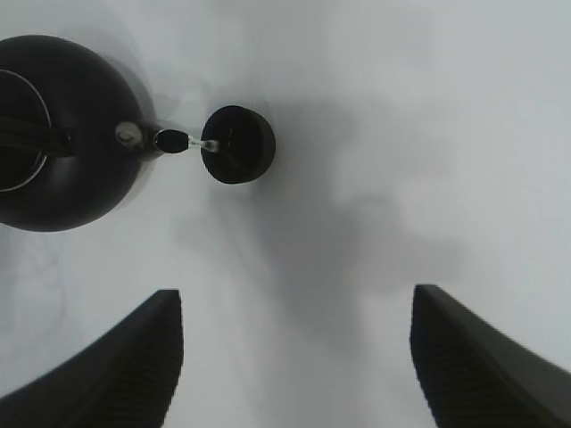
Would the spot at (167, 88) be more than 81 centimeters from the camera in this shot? nope
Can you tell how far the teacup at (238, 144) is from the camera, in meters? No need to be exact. In camera coordinates, the teacup at (238, 144) has a depth of 0.30 meters.
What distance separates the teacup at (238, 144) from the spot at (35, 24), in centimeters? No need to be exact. Taking depth into account, the teacup at (238, 144) and the spot at (35, 24) are 26 centimeters apart.
